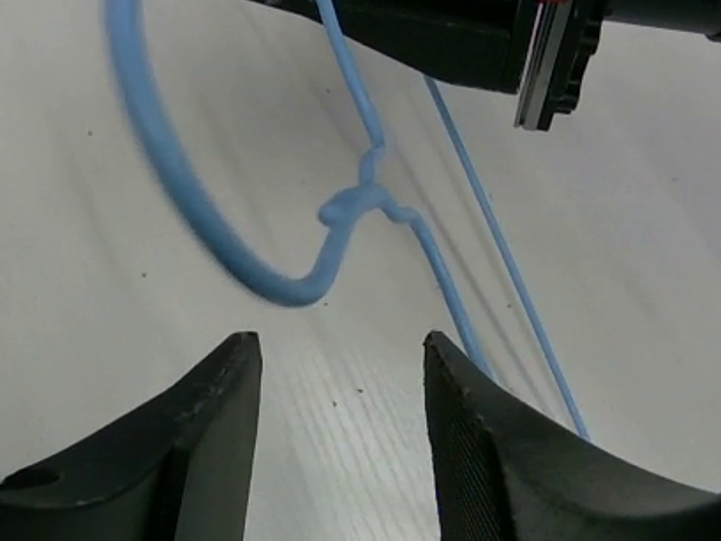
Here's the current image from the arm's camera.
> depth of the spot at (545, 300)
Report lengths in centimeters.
about 31.7 cm
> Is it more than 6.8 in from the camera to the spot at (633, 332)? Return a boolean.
true
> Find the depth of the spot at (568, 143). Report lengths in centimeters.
about 35.5 cm
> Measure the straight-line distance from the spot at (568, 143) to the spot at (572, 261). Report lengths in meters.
about 0.066 m
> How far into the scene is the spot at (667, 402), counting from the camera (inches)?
about 12.7 in
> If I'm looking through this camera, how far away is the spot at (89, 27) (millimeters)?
about 286 mm
